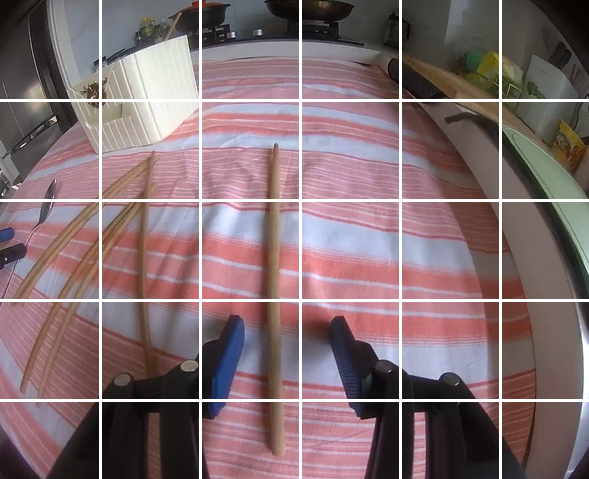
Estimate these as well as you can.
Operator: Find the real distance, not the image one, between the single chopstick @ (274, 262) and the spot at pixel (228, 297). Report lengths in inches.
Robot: about 1.4 inches
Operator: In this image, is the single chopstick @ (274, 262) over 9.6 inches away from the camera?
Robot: no
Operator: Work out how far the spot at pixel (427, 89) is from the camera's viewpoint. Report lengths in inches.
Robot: about 10.4 inches
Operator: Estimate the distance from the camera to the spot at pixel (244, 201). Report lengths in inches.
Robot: about 6.8 inches
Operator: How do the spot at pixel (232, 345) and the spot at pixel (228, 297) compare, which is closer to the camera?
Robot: the spot at pixel (232, 345)
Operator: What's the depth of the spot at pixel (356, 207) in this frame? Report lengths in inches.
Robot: about 6.8 inches
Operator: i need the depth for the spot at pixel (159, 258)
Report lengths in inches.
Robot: about 5.7 inches
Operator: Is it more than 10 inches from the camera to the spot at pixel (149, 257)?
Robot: no
